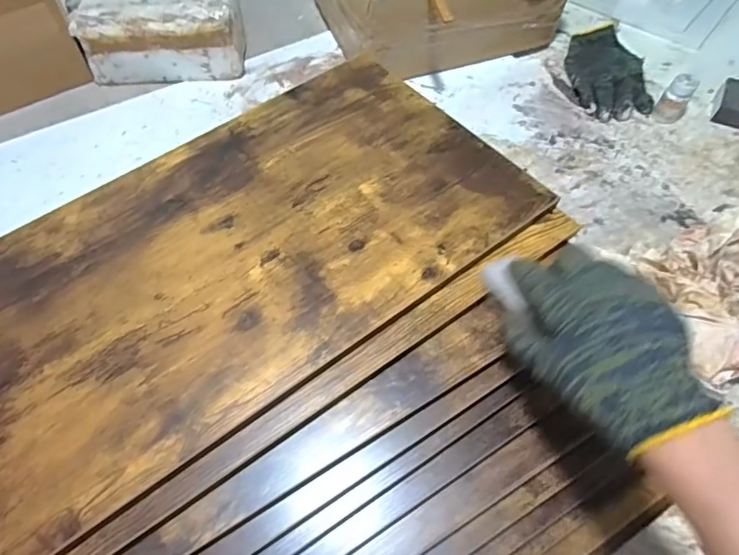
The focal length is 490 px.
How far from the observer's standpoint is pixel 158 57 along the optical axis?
0.712 m

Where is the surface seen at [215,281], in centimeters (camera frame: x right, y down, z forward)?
(-13.0, 0.4, 39.6)

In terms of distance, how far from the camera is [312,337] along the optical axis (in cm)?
37.3

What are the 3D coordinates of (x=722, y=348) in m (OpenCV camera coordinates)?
(0.325, 0.068, 0.500)

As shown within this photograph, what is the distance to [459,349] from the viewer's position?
400mm

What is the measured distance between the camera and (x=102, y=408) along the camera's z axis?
333 millimetres

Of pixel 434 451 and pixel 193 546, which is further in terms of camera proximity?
pixel 434 451

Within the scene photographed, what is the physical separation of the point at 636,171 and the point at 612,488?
0.431 m

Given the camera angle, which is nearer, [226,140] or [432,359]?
[432,359]

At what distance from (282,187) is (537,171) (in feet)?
1.258

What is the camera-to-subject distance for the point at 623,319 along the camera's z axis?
1.058ft

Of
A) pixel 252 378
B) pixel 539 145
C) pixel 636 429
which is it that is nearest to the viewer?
pixel 636 429

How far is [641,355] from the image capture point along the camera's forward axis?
316 mm

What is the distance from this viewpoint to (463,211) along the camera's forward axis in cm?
44.7

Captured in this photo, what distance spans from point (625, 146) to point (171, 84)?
2.198ft

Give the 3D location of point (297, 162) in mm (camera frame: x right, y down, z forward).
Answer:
(-73, -110, 474)

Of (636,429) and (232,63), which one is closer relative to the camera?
(636,429)

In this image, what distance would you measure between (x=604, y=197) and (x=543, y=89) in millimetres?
214

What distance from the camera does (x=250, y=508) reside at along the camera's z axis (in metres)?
0.328

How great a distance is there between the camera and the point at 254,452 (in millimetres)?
340

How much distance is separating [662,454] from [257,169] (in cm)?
38.0

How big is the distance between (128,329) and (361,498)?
22.2 centimetres

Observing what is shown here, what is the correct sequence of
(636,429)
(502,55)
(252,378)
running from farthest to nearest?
(502,55) > (252,378) > (636,429)
